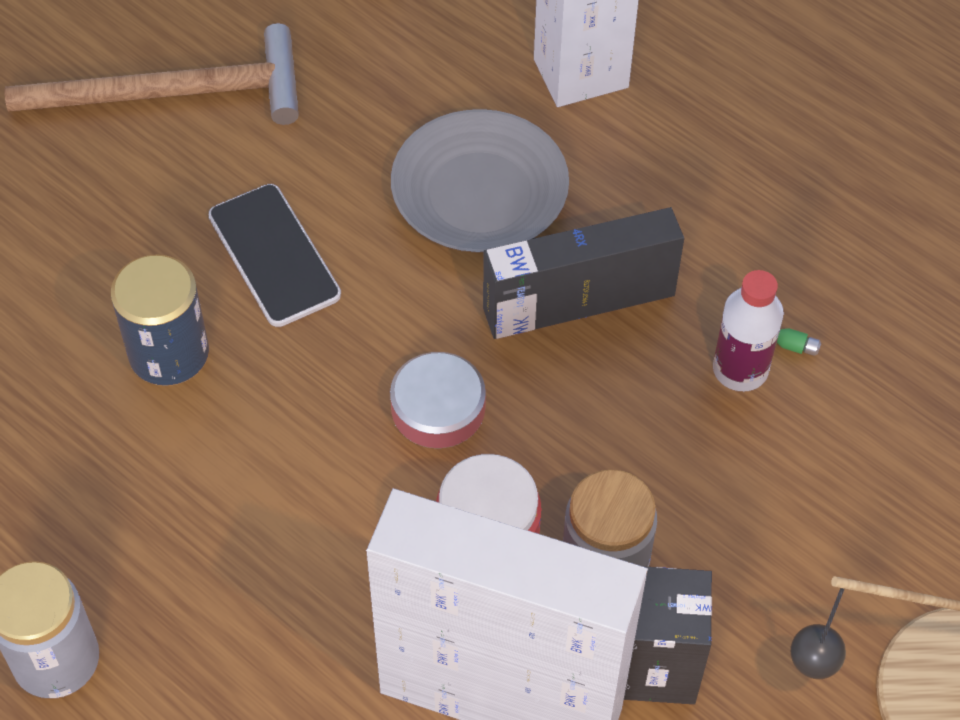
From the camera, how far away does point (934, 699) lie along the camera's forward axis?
1.578 meters

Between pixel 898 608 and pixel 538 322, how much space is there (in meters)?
0.414

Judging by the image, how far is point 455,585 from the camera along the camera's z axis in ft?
4.474

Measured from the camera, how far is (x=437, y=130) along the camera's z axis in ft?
6.175

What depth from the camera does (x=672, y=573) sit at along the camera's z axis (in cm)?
151.6

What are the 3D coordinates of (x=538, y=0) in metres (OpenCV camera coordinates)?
(0.057, -0.351, 1.876)

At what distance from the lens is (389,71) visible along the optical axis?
76.68 inches

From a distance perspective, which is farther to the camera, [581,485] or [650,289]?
[650,289]

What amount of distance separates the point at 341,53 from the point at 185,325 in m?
0.414

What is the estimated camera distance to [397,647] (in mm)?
1497

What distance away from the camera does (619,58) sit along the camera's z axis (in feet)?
6.211

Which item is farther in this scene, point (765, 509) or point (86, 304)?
point (86, 304)

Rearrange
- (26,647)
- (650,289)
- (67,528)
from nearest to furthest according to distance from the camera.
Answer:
1. (26,647)
2. (67,528)
3. (650,289)

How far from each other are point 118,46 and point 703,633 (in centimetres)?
89.7

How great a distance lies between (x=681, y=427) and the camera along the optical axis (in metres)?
1.729

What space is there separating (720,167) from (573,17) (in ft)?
0.695

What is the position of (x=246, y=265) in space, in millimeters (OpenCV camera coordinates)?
(-220, -89, 1810)

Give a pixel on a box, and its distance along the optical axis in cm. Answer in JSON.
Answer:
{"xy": [581, 272], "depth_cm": 172.3}
